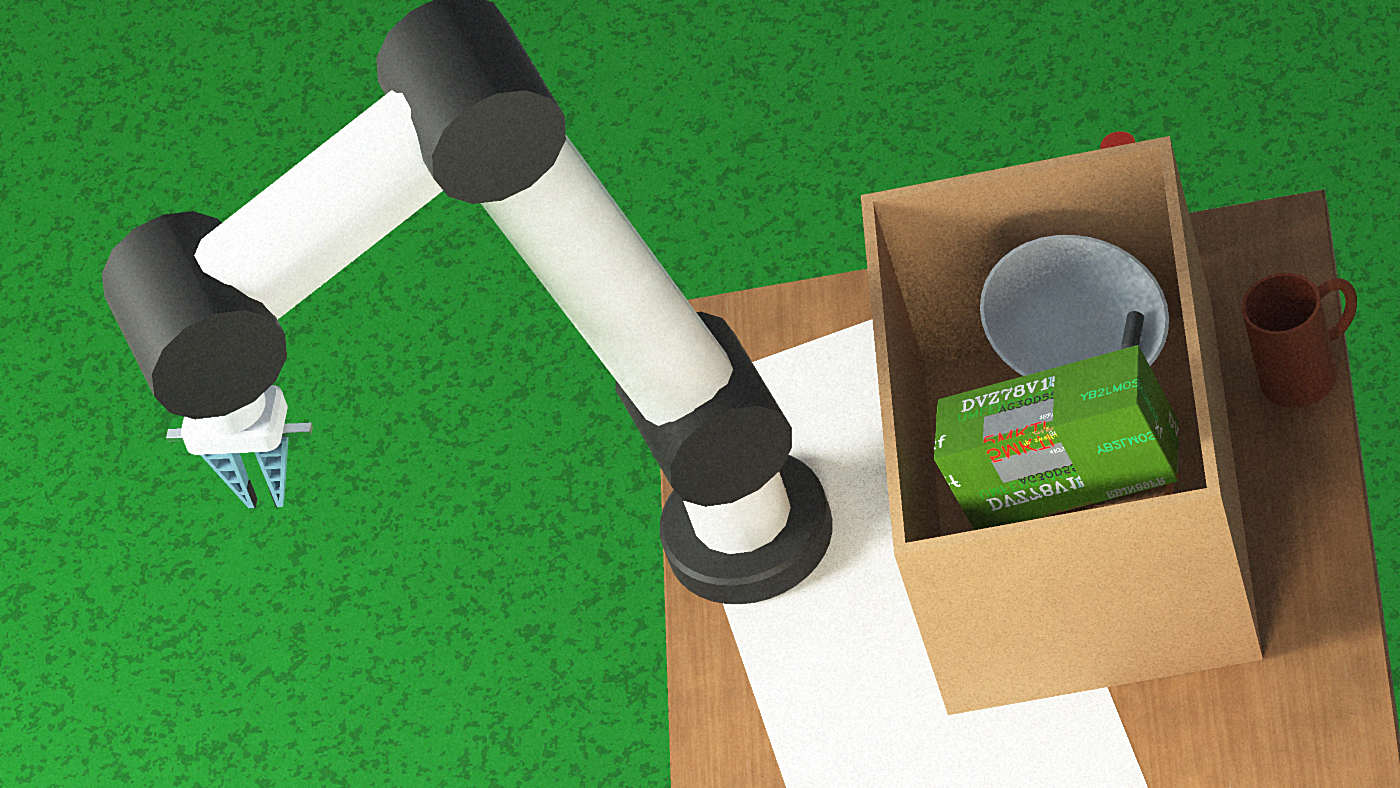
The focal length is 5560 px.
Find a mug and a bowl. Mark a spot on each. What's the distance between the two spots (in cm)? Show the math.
Mug: pixel (1294, 336), depth ≈ 457.8 cm
Bowl: pixel (1069, 303), depth ≈ 457.9 cm
Offset in the image plane ≈ 18.7 cm
Depth offset = 457.9 − 457.8 = 0.1 cm
Total distance = √(offset in the image plane² + depth offset²) = √(18.7² + 0.1²) = 18.7 cm
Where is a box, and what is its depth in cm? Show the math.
Location: (1057, 439)
Edges: (942, 471), (1172, 409)
Apparent span = √((1172 − 942)² + (471 − 409)²) = 238 px
Physical span ≈ 18.9 cm
Depth = focal length × physical span / apparent span = 5560 × 18.9 / 238 = 441.5 cm
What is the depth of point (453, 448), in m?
6.082
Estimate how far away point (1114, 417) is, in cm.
434.0
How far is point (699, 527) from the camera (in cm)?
463.7
